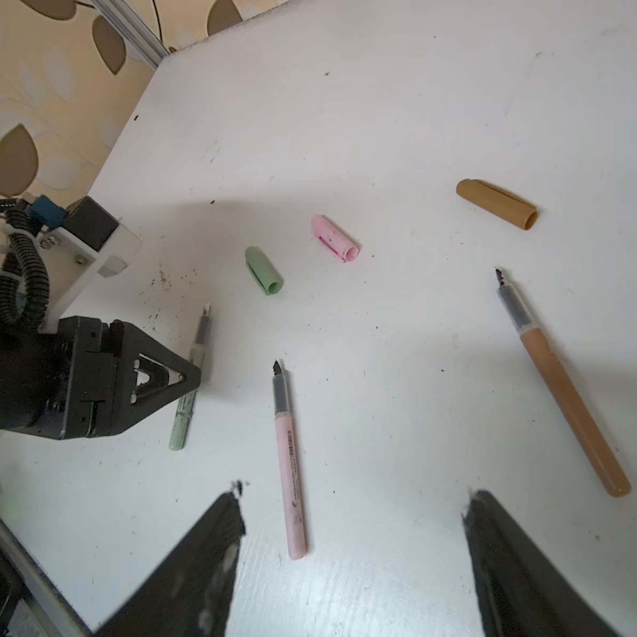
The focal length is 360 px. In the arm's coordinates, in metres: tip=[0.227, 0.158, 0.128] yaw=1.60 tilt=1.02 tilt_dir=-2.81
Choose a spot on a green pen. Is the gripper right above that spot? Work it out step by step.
Green pen: pixel (198, 350)
Where the gripper would land: (449, 511)
Error right in the picture ≈ -0.207 m
Error up in the picture ≈ 0.120 m
Picture right, in the arm's axes = (cos(yaw), sin(yaw)) = (cos(1.60), sin(1.60)) = (-0.029, 1.000)
Picture up, in the arm's axes = (-sin(yaw), cos(yaw)) = (-1.000, -0.029)
Move = error right × picture right + error up × picture up = -0.207 × (-0.029, 1.000) + 0.120 × (-1.000, -0.029) = (-0.114, -0.210) m
Goal = tip + move = (0.227, 0.158) + (-0.114, -0.210) = (0.113, -0.052) m
Distance to move = √((-0.114)² + (-0.210)²) = 0.239 m
Lined up (within 0.02 m)? 0.239 ≥ 0.02, so no
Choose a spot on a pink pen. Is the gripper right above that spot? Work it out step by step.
Pink pen: pixel (283, 416)
Where the gripper would land: (449, 511)
Error right in the picture ≈ -0.104 m
Error up in the picture ≈ 0.055 m
Picture right, in the arm's axes = (cos(yaw), sin(yaw)) = (cos(1.60), sin(1.60)) = (-0.029, 1.000)
Picture up, in the arm's axes = (-sin(yaw), cos(yaw)) = (-1.000, -0.029)
Move = error right × picture right + error up × picture up = -0.104 × (-0.029, 1.000) + 0.055 × (-1.000, -0.029) = (-0.052, -0.106) m
Goal = tip + move = (0.227, 0.158) + (-0.052, -0.106) = (0.175, 0.052) m
Distance to move = √((-0.052)² + (-0.106)²) = 0.118 m
Lined up (within 0.02 m)? 0.118 ≥ 0.02, so no
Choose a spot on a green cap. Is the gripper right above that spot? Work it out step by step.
Green cap: pixel (265, 275)
Where the gripper would land: (449, 511)
Error right in the picture ≈ -0.135 m
Error up in the picture ≈ 0.172 m
Picture right, in the arm's axes = (cos(yaw), sin(yaw)) = (cos(1.60), sin(1.60)) = (-0.029, 1.000)
Picture up, in the arm's axes = (-sin(yaw), cos(yaw)) = (-1.000, -0.029)
Move = error right × picture right + error up × picture up = -0.135 × (-0.029, 1.000) + 0.172 × (-1.000, -0.029) = (-0.168, -0.140) m
Goal = tip + move = (0.227, 0.158) + (-0.168, -0.140) = (0.059, 0.018) m
Distance to move = √((-0.168)² + (-0.140)²) = 0.219 m
Lined up (within 0.02 m)? 0.219 ≥ 0.02, so no
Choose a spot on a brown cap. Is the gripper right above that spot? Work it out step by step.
Brown cap: pixel (495, 200)
Where the gripper would land: (449, 511)
Error right in the picture ≈ 0.056 m
Error up in the picture ≈ 0.170 m
Picture right, in the arm's axes = (cos(yaw), sin(yaw)) = (cos(1.60), sin(1.60)) = (-0.029, 1.000)
Picture up, in the arm's axes = (-sin(yaw), cos(yaw)) = (-1.000, -0.029)
Move = error right × picture right + error up × picture up = 0.056 × (-0.029, 1.000) + 0.170 × (-1.000, -0.029) = (-0.172, 0.051) m
Goal = tip + move = (0.227, 0.158) + (-0.172, 0.051) = (0.055, 0.209) m
Distance to move = √((-0.172)² + 0.051²) = 0.179 m
Lined up (within 0.02 m)? 0.179 ≥ 0.02, so no
